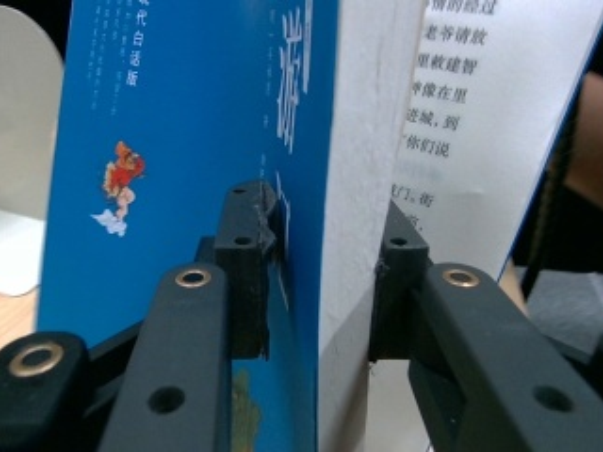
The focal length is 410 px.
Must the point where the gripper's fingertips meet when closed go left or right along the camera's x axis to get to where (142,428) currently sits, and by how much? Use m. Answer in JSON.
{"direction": "left", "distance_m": 0.021}

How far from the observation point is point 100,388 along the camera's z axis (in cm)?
6.3

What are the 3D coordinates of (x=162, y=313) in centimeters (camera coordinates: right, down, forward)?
(-2.2, 1.4, 6.4)

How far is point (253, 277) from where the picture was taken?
0.080 m

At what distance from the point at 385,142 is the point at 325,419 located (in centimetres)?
5.3

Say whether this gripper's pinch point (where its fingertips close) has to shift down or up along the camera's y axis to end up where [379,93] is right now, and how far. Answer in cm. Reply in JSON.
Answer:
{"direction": "up", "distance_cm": 2.4}

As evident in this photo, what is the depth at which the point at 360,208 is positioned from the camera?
0.240 feet

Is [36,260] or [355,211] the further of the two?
[36,260]

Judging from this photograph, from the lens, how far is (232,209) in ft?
0.319

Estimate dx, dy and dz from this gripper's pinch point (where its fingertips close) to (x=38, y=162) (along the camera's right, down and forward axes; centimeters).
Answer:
(-21.6, -5.3, 20.5)

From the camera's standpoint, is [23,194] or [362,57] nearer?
[362,57]

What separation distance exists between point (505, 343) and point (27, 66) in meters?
0.341

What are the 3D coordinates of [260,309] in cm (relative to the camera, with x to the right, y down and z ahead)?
(-0.8, 1.7, 8.2)

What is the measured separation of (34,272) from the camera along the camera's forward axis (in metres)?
0.293

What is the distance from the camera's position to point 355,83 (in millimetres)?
66

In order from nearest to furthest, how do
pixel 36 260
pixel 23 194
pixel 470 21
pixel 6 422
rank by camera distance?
1. pixel 6 422
2. pixel 470 21
3. pixel 36 260
4. pixel 23 194

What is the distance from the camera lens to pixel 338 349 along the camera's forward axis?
7.7cm

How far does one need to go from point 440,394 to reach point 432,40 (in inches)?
5.09

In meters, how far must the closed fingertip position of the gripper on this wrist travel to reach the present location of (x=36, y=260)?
0.285

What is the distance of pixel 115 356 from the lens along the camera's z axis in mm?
68

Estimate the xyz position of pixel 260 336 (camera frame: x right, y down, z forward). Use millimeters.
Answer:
(-8, 23, 84)

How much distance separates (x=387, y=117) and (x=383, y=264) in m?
0.027

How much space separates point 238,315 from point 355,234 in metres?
0.029

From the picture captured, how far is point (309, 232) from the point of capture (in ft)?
0.260

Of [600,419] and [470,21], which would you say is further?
[470,21]

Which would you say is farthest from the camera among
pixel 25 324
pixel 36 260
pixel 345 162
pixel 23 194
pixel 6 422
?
pixel 23 194
